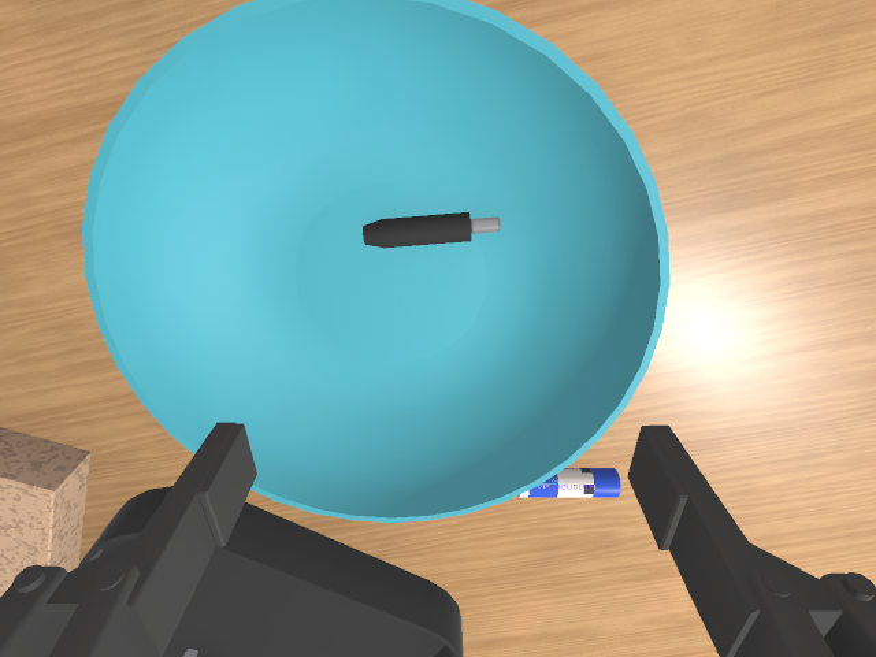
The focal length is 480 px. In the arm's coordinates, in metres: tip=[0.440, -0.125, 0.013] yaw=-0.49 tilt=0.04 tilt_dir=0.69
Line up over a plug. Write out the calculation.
Plug: pixel (427, 230)
Going straight down, the gripper lands at: (439, 324)
Offset right in the image: about -0.004 m
Offset up in the image: about 0.044 m
Image right, in the arm's axes = (cos(yaw), sin(yaw)) = (cos(-0.49), sin(-0.49)) = (0.882, -0.471)
Image up, in the arm's axes = (-sin(yaw), cos(yaw)) = (0.471, 0.882)
Move = offset right * image right + offset up * image up = -0.004 * (0.882, -0.471) + 0.044 * (0.471, 0.882) = (0.017, 0.041) m
Target = tip + move = (0.440, -0.125) + (0.017, 0.041) = (0.457, -0.084) m
Length of the move = sqrt(0.017^2 + 0.041^2) = 0.044 m
Lined up before the move (within 0.02 m)? 0.044 >= 0.02, so no
